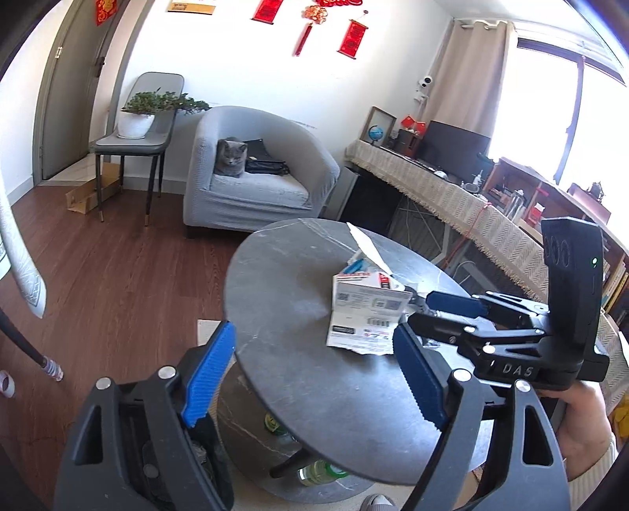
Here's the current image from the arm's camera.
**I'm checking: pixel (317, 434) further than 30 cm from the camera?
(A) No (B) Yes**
(A) No

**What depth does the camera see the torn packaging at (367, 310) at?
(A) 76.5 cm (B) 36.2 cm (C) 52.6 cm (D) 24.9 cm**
(D) 24.9 cm

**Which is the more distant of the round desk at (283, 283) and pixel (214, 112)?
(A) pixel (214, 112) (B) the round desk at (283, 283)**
(A) pixel (214, 112)

